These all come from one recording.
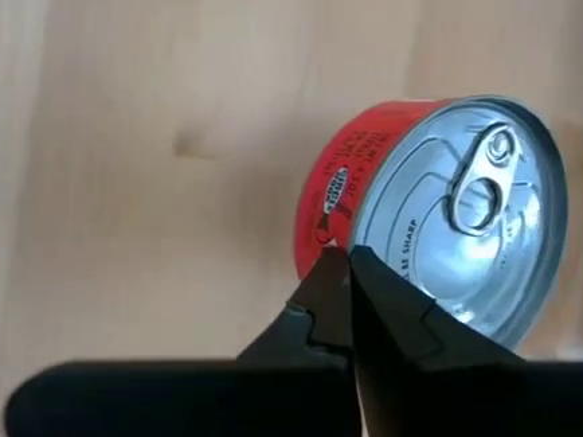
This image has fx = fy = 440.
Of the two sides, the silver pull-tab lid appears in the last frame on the right.
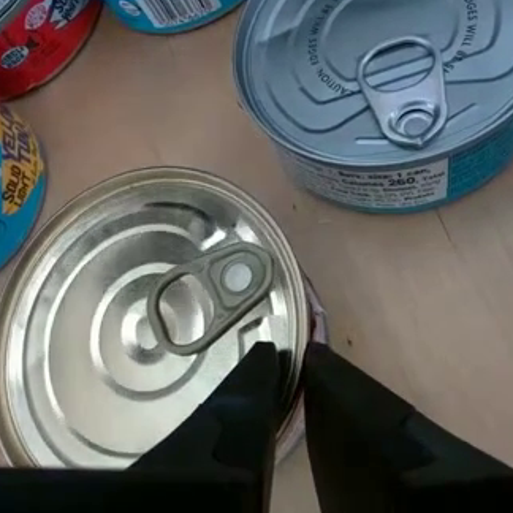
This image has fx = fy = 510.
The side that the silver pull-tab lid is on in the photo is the right.
